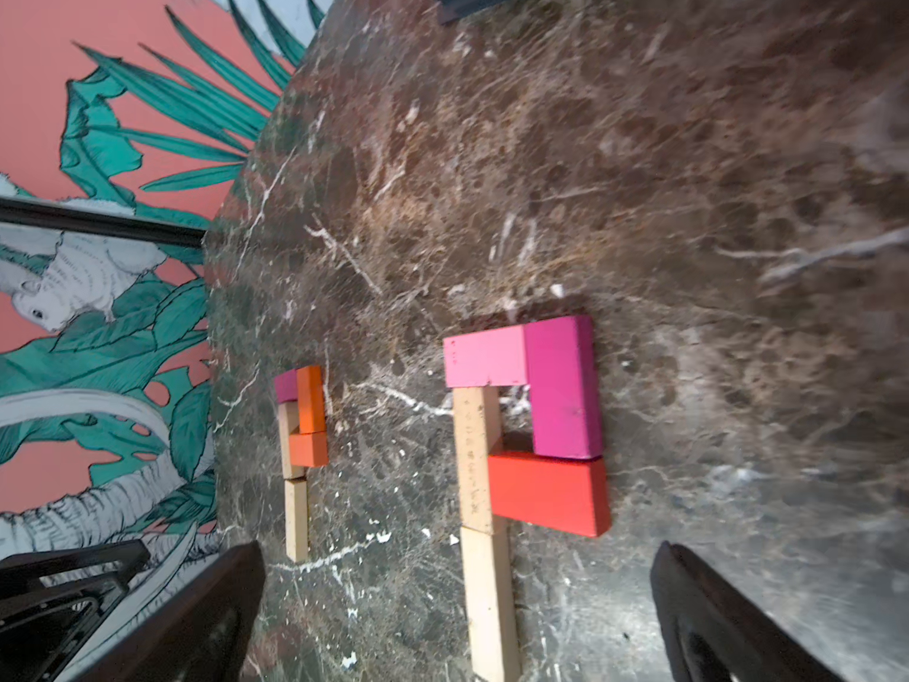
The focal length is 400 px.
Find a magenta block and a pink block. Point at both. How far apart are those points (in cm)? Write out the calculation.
Magenta block: at (287, 381), depth ~ 42.9 cm
Pink block: at (559, 339), depth ~ 18.5 cm
Difference across the image ~ 23.2 cm
Depth difference = 42.9 - 18.5 = 24.4 cm
Total distance = sqrt(difference across the image**2 + depth difference**2) = sqrt(23.2**2 + 24.4**2) = 33.7 cm
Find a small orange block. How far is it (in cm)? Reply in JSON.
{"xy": [306, 443], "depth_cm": 39.3}
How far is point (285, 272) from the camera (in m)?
0.471
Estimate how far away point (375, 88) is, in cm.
32.8
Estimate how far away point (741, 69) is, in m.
0.147
